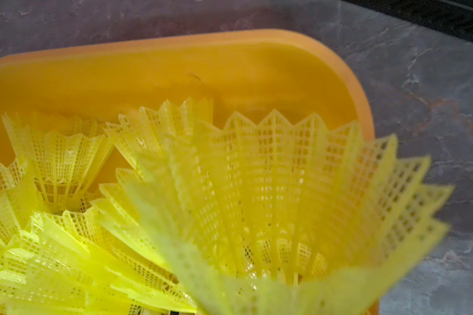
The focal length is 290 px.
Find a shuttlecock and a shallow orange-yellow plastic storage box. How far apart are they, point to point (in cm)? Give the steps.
Shuttlecock: pixel (64, 146), depth ≈ 17.3 cm
Shallow orange-yellow plastic storage box: pixel (260, 71), depth ≈ 15.6 cm
Gap across the image ≈ 12.3 cm
Depth gap = 17.3 - 15.6 = 1.7 cm
Distance = sqrt(gap across the image^2 + depth gap^2) = sqrt(12.3^2 + 1.7^2) = 12.4 cm
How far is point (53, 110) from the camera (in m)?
0.20
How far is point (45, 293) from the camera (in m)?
0.12
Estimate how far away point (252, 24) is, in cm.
21.2
